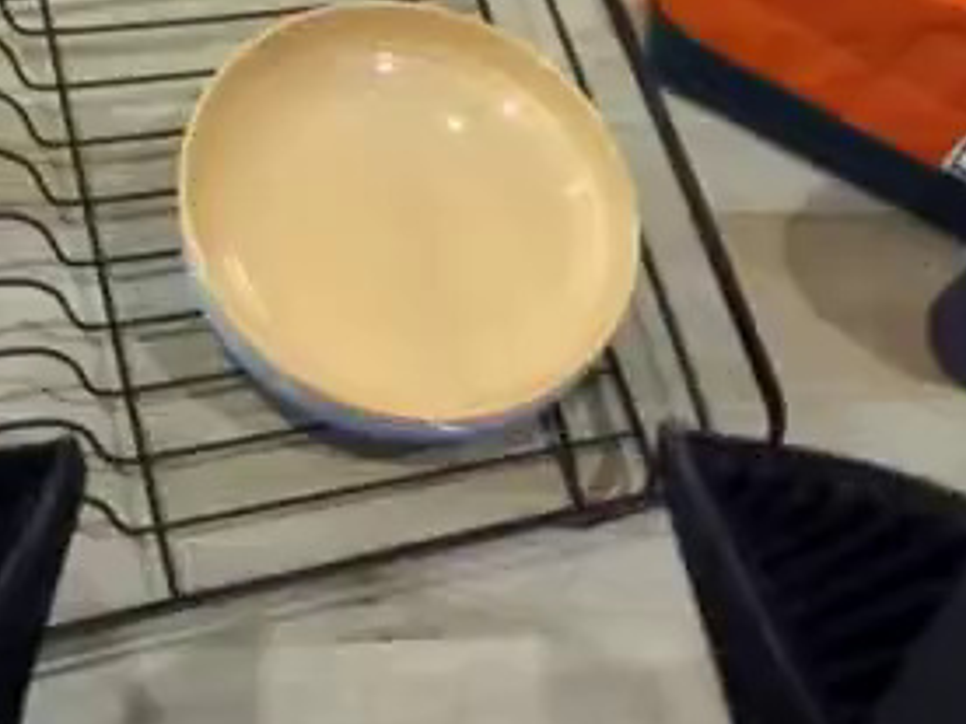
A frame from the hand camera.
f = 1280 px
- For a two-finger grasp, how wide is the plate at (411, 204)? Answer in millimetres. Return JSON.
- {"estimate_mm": 172}
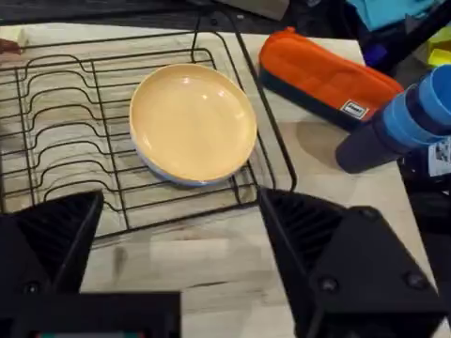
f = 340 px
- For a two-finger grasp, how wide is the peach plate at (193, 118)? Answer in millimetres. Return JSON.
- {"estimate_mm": 174}
